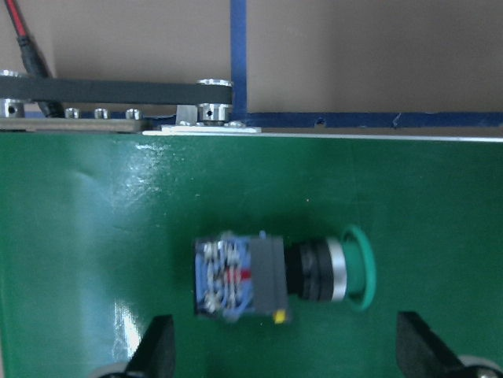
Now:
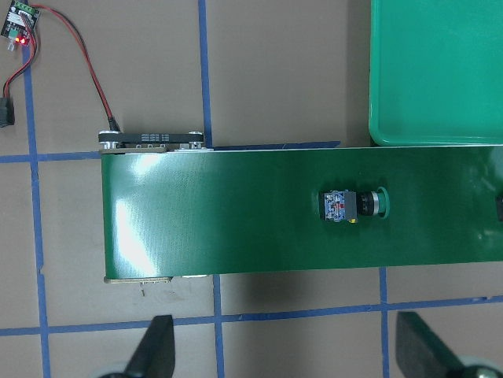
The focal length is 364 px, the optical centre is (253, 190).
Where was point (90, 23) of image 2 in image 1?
out of view
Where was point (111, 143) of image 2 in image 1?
[1, 103]
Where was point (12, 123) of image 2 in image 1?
out of view
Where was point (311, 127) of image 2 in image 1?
[458, 80]
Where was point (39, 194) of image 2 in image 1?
out of view
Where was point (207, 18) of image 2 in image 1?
out of view
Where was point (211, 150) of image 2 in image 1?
[257, 134]
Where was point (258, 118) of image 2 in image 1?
[348, 54]
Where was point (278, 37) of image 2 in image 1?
out of view
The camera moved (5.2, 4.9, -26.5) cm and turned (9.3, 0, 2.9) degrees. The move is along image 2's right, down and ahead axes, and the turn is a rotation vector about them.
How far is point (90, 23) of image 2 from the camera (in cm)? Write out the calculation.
In image 1: out of view, so can't triangulate
Depth ≈ 49.8 cm
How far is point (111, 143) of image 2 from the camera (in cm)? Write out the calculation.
In image 1: (1, 103)
Lens distortion: small
With the camera's turn undone = (1, 103) rotated by (-9.3, 0, -2.9) degrees = (4, 176)
Shift in x = 4 - 111 = -107 px
Pixels from centre = 4 - 253 = -249 px
Depth = (focal length × move right - pixels from centre × move ahead) / shift = (364 × 5.2 - (-249) × (-26.5)) / (-107) = (1892.8 - 6598.5) / (-107) = -4705.7 / (-107) = 44.0 cm
